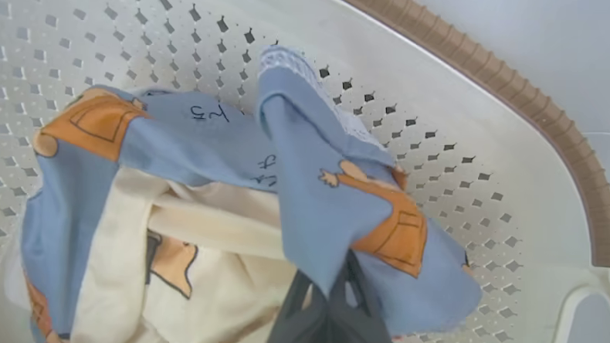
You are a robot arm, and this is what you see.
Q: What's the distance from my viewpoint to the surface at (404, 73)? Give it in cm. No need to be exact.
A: 16 cm from the camera.
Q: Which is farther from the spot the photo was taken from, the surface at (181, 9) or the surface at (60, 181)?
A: The surface at (181, 9) is deeper.
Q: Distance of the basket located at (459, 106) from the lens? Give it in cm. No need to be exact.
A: The depth is 16 cm.
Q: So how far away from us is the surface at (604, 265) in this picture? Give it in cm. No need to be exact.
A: Roughly 14 cm from the viewpoint.
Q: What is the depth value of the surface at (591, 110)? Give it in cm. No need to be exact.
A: It's roughly 18 cm from the lens.
